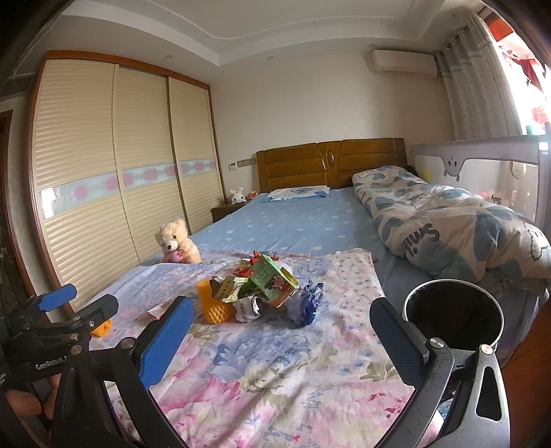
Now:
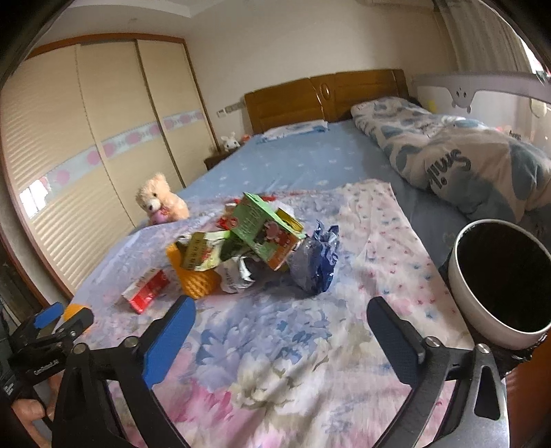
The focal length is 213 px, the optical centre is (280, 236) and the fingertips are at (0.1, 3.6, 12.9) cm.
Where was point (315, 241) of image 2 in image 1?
[305, 291]
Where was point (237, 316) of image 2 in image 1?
[246, 337]
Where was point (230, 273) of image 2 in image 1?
[245, 307]
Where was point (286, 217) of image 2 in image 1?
[287, 274]
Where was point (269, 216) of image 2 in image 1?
[277, 272]
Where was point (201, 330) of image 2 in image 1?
[218, 344]
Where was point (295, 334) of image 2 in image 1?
[287, 349]
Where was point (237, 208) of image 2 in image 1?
[255, 264]
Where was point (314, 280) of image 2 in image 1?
[302, 317]
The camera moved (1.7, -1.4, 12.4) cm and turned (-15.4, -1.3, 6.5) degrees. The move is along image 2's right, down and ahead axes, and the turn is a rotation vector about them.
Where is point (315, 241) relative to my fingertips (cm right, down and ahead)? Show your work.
Same point in image 1: (305, 291)
Lens distortion: too large to triangulate
Depth: about 23.3 cm
Right of the camera = (x - centre x) * depth / focal length = (315 - 280) * 23.3 / 213 = 3.8 cm
Down from the camera = (y - centre y) * depth / focal length = (241 - 236) * 23.3 / 213 = 0.5 cm
Offset = (right, down, depth) - fingertips = (3.8, 0.5, 23.3) - (0.1, 3.6, 12.9) = (3.7, -3.1, 10.4) cm
Between the fingers? no
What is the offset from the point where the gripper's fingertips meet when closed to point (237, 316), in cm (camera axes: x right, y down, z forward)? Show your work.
Same point in image 1: (246, 337)
Lens distortion: too large to triangulate
Depth: about 24.0 cm
Right of the camera: about -5.1 cm
Down from the camera: about 9.7 cm
Offset = (right, down, depth) - fingertips = (-5.1, 9.7, 24.0) - (0.1, 3.6, 12.9) = (-5.2, 6.1, 11.1) cm
Between the fingers? no
